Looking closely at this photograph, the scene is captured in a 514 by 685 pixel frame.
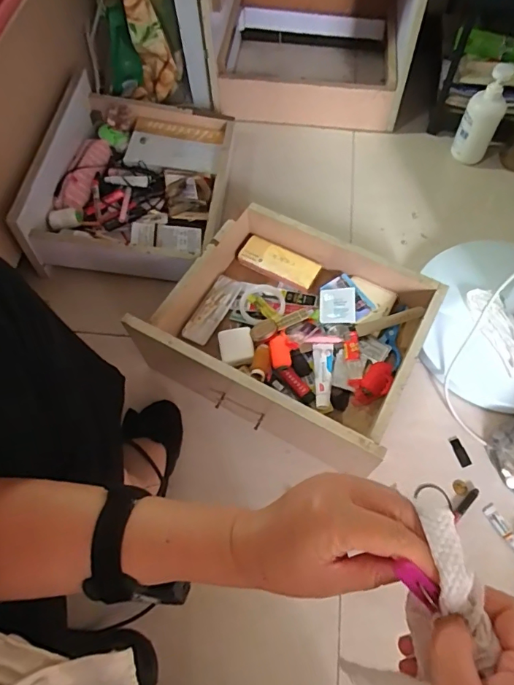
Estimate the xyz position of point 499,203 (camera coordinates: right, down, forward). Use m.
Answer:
(0.537, -0.310, 0.979)

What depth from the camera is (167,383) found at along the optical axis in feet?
2.54

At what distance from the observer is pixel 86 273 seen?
866 millimetres

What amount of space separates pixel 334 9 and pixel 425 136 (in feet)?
1.54

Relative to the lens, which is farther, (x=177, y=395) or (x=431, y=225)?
(x=431, y=225)

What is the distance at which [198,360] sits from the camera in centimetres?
61.9

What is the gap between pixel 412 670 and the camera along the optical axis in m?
0.26

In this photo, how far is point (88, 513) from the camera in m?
0.34

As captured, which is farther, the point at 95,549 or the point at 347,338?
the point at 347,338

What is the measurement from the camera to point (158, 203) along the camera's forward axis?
2.856 ft

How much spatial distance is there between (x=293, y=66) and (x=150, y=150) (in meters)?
0.55

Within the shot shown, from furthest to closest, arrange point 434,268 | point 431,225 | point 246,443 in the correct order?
point 431,225 → point 434,268 → point 246,443

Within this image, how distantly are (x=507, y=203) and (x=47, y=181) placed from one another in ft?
3.05

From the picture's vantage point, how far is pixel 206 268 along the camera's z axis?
763 millimetres

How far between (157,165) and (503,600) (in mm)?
900

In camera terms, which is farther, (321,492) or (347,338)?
(347,338)

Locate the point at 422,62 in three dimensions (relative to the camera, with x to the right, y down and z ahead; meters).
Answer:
(0.440, -0.745, 1.177)

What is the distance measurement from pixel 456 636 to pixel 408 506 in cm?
6.6

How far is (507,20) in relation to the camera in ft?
2.77

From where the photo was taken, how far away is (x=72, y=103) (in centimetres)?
91.9

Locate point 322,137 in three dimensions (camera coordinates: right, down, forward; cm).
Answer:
(15.2, -47.5, 104.6)

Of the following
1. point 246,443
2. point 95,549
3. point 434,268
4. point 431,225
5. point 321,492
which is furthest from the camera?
point 431,225

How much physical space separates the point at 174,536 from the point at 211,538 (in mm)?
25
